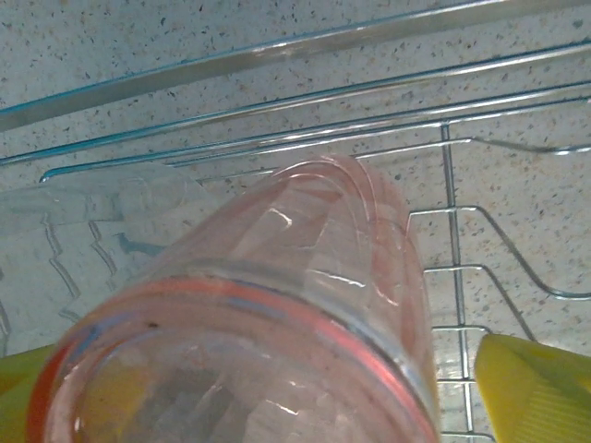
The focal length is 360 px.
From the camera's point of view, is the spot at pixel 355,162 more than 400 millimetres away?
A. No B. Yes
A
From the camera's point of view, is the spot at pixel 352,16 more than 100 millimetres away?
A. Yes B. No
A
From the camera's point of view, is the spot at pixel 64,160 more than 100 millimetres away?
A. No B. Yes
B
